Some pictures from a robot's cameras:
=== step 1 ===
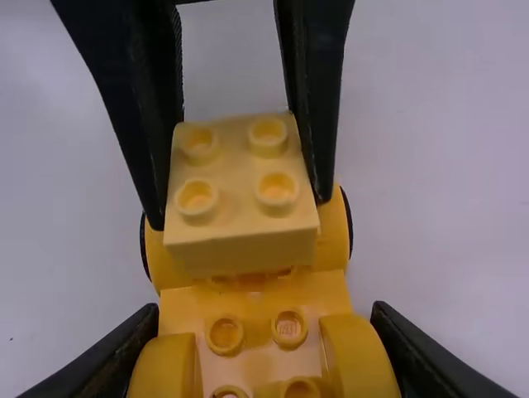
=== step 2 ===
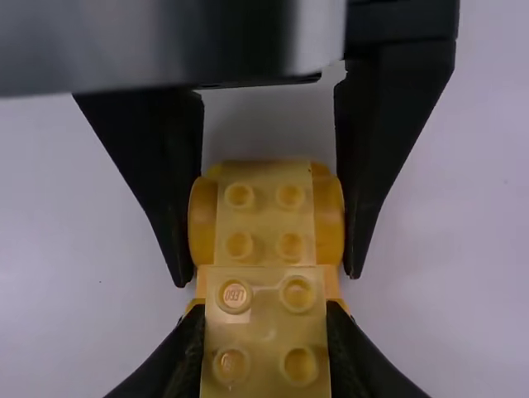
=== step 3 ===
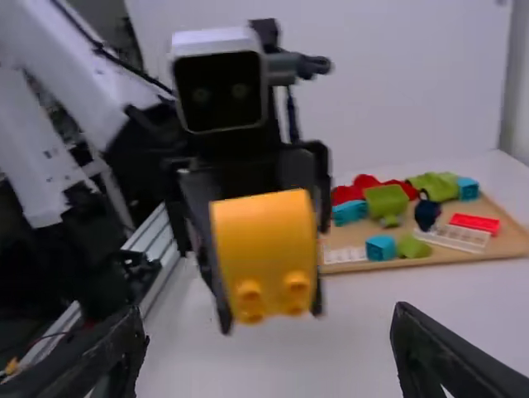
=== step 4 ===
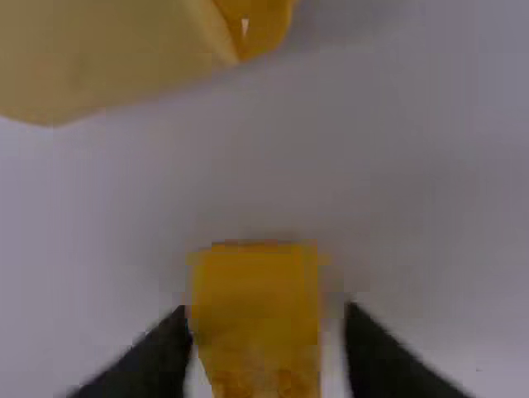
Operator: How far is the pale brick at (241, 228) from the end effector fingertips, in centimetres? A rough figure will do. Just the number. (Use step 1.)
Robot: 4
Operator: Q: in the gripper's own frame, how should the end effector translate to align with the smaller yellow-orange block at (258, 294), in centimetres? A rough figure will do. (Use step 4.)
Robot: left: 0, up: 2
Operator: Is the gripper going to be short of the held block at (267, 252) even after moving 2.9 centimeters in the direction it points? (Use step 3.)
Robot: No.
